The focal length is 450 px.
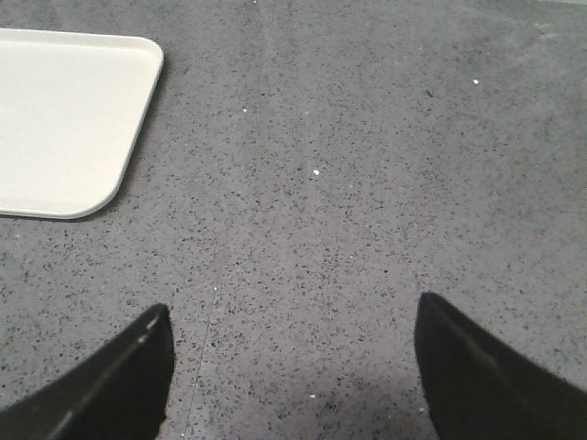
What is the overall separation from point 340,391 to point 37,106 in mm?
360

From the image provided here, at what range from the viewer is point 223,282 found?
320mm

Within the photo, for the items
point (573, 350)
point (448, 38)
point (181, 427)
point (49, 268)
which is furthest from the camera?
point (448, 38)

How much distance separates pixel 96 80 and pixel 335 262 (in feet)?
0.964

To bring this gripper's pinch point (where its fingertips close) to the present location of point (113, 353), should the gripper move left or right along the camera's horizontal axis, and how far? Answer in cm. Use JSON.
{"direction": "left", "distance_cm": 3.7}

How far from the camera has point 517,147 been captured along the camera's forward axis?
1.332 ft

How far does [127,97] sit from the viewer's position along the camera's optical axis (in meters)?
0.426

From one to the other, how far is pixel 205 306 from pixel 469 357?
0.245 metres

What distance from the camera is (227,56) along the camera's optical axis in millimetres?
470

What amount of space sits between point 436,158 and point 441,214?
0.061 m

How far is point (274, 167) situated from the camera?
1.260 ft

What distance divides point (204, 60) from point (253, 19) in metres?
0.089

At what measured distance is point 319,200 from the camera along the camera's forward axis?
1.196 ft

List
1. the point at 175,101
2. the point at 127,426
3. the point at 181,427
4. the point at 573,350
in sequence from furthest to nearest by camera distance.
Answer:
the point at 175,101 > the point at 573,350 > the point at 181,427 > the point at 127,426

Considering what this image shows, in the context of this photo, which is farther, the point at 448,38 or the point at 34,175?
the point at 448,38

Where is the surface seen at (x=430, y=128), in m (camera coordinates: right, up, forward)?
(0.129, 0.074, 0.417)

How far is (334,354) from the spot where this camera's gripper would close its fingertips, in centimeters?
18.9

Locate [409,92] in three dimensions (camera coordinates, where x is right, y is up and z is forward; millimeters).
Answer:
(117, 115, 446)

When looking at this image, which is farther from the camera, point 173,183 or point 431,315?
point 173,183

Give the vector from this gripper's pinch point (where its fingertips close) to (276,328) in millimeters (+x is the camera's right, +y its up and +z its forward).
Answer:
(-12, -48, 185)

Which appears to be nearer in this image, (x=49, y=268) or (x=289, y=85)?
(x=49, y=268)

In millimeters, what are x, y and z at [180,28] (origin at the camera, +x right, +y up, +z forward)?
(-120, 197, 495)

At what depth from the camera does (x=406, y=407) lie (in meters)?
0.276

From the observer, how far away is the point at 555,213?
365mm

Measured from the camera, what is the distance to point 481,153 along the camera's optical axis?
0.400 meters

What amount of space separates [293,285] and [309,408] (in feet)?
0.266

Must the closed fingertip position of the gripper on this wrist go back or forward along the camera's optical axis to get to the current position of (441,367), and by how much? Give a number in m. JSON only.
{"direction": "back", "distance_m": 0.018}
